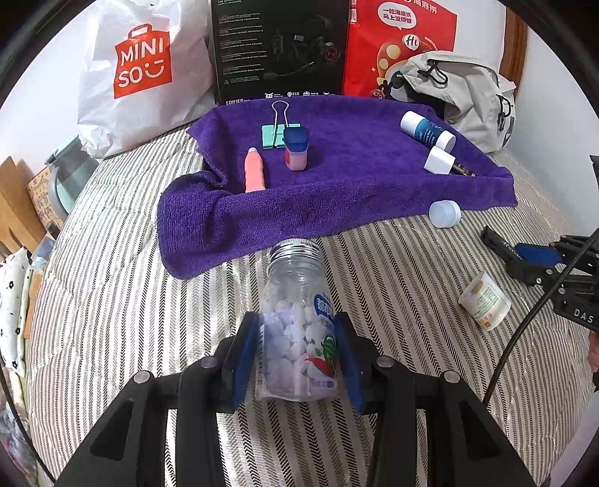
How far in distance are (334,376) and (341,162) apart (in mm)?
192

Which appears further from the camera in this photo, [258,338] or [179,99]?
[179,99]

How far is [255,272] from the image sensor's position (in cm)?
14.4

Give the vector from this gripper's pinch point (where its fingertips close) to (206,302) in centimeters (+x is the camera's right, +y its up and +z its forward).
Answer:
(-5.4, 0.9, 0.1)

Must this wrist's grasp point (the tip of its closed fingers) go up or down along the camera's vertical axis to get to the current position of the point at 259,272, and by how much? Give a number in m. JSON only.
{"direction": "up", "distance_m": 0.027}

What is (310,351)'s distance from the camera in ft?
0.272

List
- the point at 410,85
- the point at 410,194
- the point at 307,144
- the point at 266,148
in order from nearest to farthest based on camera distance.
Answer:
1. the point at 410,194
2. the point at 307,144
3. the point at 266,148
4. the point at 410,85

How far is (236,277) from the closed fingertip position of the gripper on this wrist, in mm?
46

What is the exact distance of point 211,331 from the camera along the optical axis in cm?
12.2

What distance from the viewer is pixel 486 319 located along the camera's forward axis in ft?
0.348

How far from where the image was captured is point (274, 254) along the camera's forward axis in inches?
4.79

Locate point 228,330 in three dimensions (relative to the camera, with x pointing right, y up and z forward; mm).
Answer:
(-38, -40, 122)

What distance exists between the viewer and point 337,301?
0.133 m

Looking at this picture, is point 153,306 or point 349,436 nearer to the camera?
point 349,436

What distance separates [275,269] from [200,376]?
64mm

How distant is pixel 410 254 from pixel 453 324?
0.060 m

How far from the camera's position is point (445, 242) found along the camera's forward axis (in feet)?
0.524

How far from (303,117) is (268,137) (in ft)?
0.271

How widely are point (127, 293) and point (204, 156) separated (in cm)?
12.1

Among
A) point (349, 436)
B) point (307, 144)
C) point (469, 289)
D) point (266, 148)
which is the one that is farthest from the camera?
point (266, 148)

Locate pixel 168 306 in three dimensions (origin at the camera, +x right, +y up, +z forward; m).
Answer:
(-0.082, -0.030, 0.129)

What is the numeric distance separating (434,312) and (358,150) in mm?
183

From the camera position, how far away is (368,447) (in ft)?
0.273

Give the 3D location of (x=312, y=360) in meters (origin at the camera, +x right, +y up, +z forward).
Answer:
(0.006, -0.038, 0.081)

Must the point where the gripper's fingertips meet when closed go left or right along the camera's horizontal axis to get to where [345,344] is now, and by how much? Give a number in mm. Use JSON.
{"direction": "right", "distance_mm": 20}

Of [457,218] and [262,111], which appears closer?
[457,218]

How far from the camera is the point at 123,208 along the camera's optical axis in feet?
0.613
